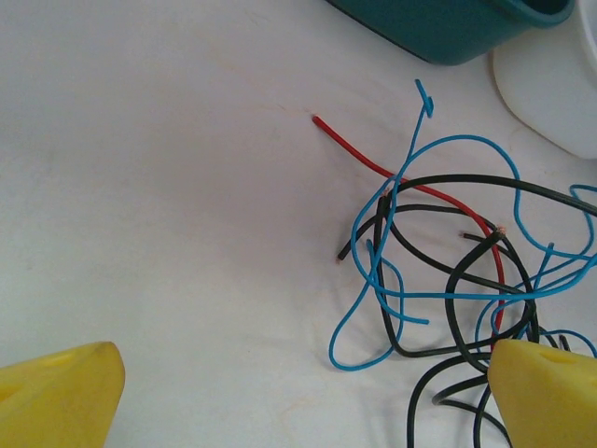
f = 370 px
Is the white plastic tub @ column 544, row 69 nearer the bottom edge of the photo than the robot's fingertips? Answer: No.
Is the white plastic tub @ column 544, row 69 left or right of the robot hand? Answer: Pretty sure it's right.
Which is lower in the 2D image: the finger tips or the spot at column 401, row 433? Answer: The spot at column 401, row 433 is lower in the 2D image.
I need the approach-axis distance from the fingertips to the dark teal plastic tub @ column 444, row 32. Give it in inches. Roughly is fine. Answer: That'd be 6 inches.
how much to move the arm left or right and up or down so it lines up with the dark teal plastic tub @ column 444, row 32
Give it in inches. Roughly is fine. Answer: 3 inches right and 3 inches up.
